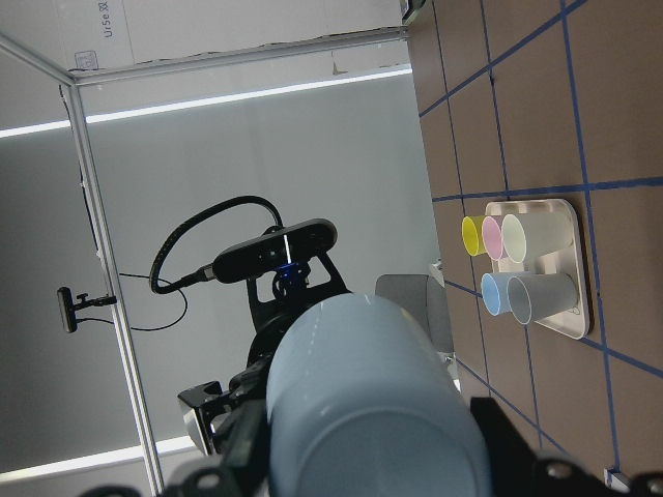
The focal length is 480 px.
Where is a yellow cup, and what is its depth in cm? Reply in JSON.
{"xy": [472, 238], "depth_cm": 92.1}
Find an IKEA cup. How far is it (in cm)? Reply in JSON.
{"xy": [537, 295], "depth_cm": 72.1}
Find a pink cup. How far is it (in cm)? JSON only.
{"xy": [491, 228], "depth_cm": 81.6}
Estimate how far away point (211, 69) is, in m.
1.408
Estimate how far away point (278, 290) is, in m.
0.326
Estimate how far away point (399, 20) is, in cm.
141.1
